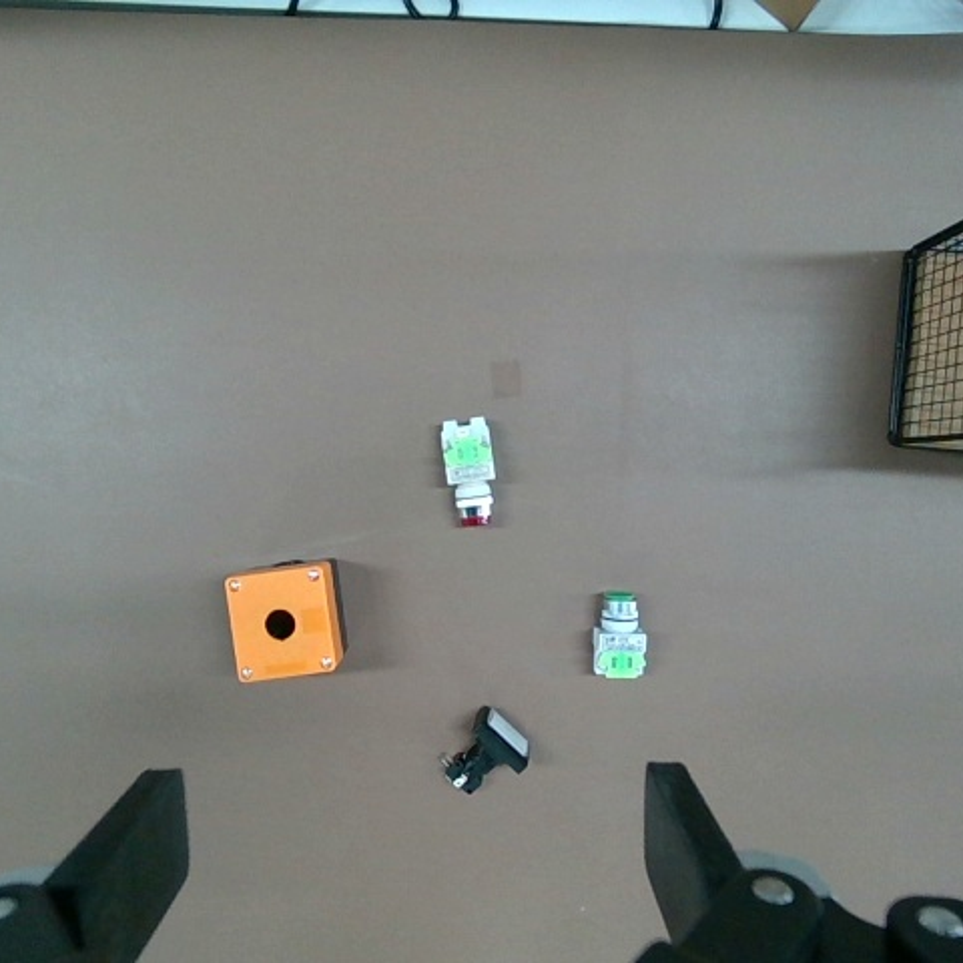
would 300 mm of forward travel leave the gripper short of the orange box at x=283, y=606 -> Yes
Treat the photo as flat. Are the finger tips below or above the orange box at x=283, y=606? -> In the photo, the finger tips are below the orange box at x=283, y=606.
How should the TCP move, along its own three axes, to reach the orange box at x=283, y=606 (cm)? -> Using the gripper's own axes, the move from the fingertips to the orange box at x=283, y=606 is 12.3 cm to the left, 5.6 cm down and 38.8 cm forward.
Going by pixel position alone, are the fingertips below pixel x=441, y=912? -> No.
